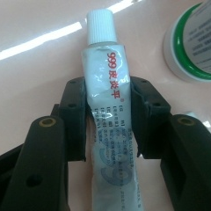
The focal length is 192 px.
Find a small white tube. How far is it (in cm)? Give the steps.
Position in the image: (110, 132)
Opposite edges: (90, 111), (130, 109)
Size in the image = sqrt((130 - 90)**2 + (111 - 109)**2) = 40 px
True size ~ 2.0 cm
Depth = focal length * true size / size in the image = 192 * 2.0 / 40 = 9.6 cm
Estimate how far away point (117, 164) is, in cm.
10.1
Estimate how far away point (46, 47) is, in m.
0.11
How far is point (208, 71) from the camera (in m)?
0.09
